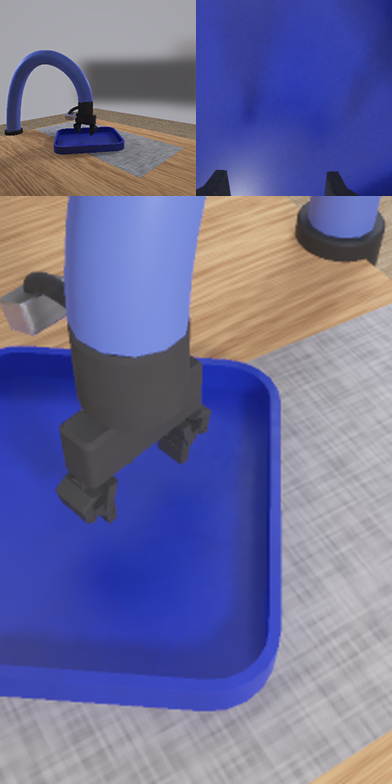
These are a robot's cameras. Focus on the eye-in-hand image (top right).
Need depth of the tray seen at (284, 92) from the camera.
A: 25.0 cm B: 52.2 cm C: 5.7 cm D: 12.0 cm
Answer: D: 12.0 cm
Report the point-to-point distance between the tray seen at (284, 92) and the spot at (223, 57).
A: 9.3 cm B: 6.5 cm C: 3.2 cm D: 4.6 cm
Answer: D: 4.6 cm
The spot at (263, 152) vs the spot at (223, 57), which is nearer the lens?
A: the spot at (263, 152) B: the spot at (223, 57)
Answer: B: the spot at (223, 57)
How far is the spot at (344, 153) away from the spot at (263, 152)?
A: 6.5 cm B: 1.6 cm C: 3.2 cm D: 0.8 cm
Answer: A: 6.5 cm
How far off is the spot at (344, 153) from whoever took this picture?
A: 29.2 cm B: 13.8 cm
Answer: B: 13.8 cm
How far is the spot at (199, 58) from where the picture was taken?
A: 7.4 cm B: 11.0 cm
Answer: B: 11.0 cm
Tell me how far into the scene the spot at (232, 181) sits, measured from the camera.
A: 5.7 cm B: 3.6 cm C: 14.4 cm D: 9.1 cm
Answer: C: 14.4 cm
